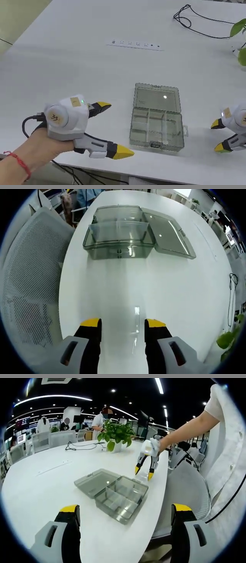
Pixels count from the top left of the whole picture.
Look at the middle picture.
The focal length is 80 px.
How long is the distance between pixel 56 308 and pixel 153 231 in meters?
0.266

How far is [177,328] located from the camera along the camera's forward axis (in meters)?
0.118

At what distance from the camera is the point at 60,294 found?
13.3 cm

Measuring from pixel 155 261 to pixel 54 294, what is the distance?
0.228 meters

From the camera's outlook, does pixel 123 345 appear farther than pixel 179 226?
No

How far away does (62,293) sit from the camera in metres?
0.133

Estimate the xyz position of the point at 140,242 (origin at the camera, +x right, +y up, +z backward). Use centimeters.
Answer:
(3.7, 9.0, -16.0)

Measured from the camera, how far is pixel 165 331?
0.068 metres

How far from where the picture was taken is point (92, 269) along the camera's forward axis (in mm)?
145

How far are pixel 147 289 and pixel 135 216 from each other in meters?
0.205

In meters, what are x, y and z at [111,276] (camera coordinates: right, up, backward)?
(-0.020, 0.011, -0.142)

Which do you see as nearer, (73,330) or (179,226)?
(73,330)

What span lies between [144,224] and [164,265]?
0.090 meters

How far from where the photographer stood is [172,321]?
0.399 feet

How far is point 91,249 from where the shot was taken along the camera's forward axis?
107 mm

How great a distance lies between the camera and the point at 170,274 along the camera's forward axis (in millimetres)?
145

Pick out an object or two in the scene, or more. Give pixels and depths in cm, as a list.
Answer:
- faint glint [136, 320]: 12.4 cm
